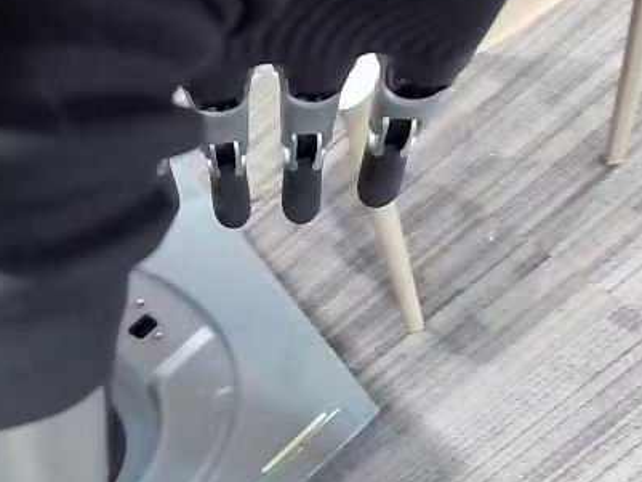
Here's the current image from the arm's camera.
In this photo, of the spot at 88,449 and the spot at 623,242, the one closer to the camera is the spot at 88,449.
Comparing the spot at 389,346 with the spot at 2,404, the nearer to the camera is the spot at 2,404.
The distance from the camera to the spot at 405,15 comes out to 8.8 centimeters.
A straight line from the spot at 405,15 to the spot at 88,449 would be 8.2 centimeters long.
